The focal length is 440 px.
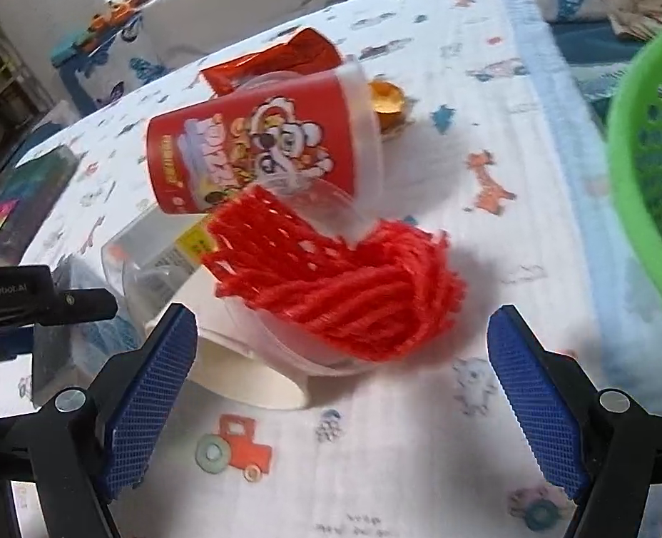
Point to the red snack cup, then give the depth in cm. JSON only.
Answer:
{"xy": [260, 151], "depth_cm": 20.1}

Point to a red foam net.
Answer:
(338, 282)

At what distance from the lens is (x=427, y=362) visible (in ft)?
0.626

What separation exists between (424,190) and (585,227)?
0.098 m

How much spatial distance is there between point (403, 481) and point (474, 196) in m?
0.154

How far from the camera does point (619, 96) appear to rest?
0.637 ft

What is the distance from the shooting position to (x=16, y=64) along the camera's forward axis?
62.19 inches

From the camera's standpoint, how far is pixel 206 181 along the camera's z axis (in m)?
0.207

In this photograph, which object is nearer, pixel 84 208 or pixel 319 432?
pixel 319 432

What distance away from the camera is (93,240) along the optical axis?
1.299 ft

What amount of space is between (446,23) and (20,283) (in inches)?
16.20

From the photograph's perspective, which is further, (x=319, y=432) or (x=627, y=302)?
(x=319, y=432)

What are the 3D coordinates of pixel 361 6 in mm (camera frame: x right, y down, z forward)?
(38, -332, 487)

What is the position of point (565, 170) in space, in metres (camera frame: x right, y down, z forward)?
(0.129, -0.050, 0.213)

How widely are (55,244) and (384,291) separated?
1.458 feet

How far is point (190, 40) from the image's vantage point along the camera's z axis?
1148 mm

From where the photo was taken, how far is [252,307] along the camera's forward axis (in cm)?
14.3

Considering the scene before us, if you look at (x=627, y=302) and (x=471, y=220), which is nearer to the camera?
(x=627, y=302)

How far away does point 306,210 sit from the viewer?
20.9cm
